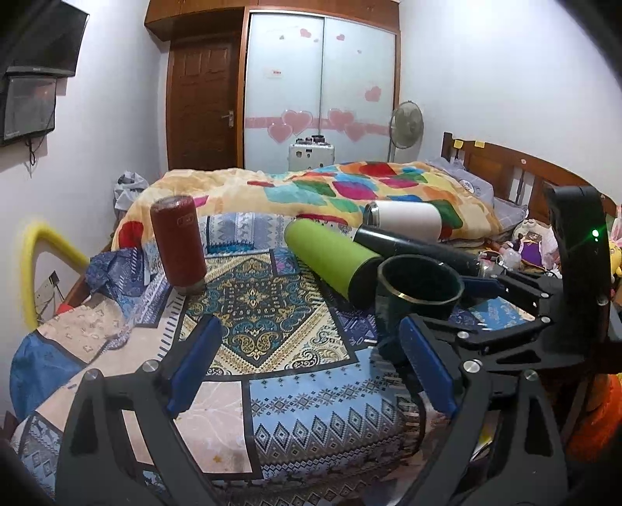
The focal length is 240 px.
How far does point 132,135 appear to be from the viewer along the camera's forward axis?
149.6 centimetres

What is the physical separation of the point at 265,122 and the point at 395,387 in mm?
2203

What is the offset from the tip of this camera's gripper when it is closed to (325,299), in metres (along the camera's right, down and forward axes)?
(0.017, 0.027, 0.162)

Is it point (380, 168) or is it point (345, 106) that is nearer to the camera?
point (380, 168)

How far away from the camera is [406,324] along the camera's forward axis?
0.107 m

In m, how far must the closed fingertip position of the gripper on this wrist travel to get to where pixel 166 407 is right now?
0.092

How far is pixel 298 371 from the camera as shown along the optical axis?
0.196 m

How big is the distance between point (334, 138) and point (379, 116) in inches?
21.10

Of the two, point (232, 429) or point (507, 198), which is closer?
point (232, 429)

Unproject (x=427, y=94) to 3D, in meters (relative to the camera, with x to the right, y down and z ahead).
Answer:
(1.005, -1.356, 1.580)

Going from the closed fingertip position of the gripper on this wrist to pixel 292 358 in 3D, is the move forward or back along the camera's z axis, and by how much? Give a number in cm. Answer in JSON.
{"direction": "forward", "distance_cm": 8.0}

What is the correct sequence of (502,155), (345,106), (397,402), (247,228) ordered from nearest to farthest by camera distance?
(397,402)
(247,228)
(502,155)
(345,106)

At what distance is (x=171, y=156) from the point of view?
7.534 feet

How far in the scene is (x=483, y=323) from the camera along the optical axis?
24.1cm

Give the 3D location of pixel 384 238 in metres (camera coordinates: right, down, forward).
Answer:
(0.100, -0.017, 0.323)

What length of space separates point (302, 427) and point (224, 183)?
845 millimetres

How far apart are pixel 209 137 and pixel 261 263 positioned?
2.580 metres

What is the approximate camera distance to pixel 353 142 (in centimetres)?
213.8

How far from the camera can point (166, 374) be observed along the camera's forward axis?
6.2 cm

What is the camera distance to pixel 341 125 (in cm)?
204.5

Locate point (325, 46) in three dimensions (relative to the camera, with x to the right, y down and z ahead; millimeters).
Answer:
(121, -1904, 1622)

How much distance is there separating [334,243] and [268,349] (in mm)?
154

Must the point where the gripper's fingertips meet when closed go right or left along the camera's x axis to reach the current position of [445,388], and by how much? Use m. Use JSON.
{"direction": "right", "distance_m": 0.045}

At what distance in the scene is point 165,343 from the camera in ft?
0.688

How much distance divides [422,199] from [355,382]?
2.897ft

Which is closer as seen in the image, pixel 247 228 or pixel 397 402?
pixel 397 402

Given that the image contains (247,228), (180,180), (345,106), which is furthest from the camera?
(345,106)
